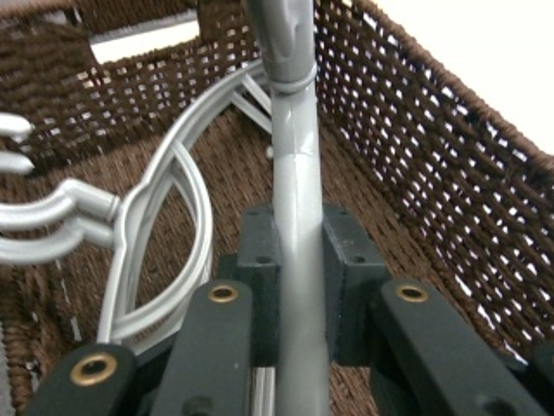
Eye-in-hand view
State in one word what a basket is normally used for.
Storage
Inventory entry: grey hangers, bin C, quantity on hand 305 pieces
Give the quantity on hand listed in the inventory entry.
305 pieces
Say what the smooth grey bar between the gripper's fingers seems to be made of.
Plastic
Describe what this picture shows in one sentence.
A gripper with black fingers holds a grey plastic bar inside a brown woven basket, with more grey plastic hanger-like pieces lying to the left.
Which is farther out, point (461, 326) or the basket seen at (450, 174)?
The basket seen at (450, 174)
